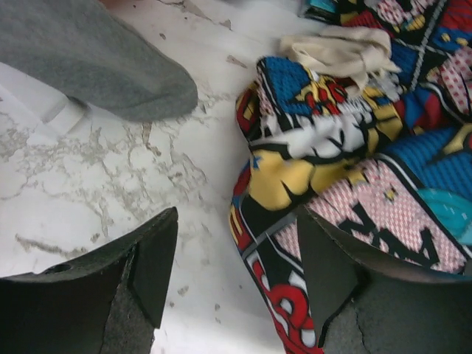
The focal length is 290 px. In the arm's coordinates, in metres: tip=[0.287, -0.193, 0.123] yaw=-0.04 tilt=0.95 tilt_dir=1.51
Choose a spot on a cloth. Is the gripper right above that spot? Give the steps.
Cloth: pixel (354, 147)
Where the gripper would land: (235, 210)
Gap right in the image ~ 0.084 m
Gap up in the image ~ 0.044 m
Image right, in the arm's axes = (cos(yaw), sin(yaw)) = (cos(-0.04), sin(-0.04)) = (0.999, -0.040)
Image up, in the arm's axes = (-sin(yaw), cos(yaw)) = (0.040, 0.999)
Move = gap right * image right + gap up * image up = 0.084 * (0.999, -0.040) + 0.044 * (0.040, 0.999) = (0.086, 0.041) m
New position = tip + move = (0.287, -0.193) + (0.086, 0.041) = (0.373, -0.152) m
Distance to move = sqrt(0.086**2 + 0.041**2) = 0.095 m
Lined up (within 0.02 m)? 0.095 >= 0.02, so no
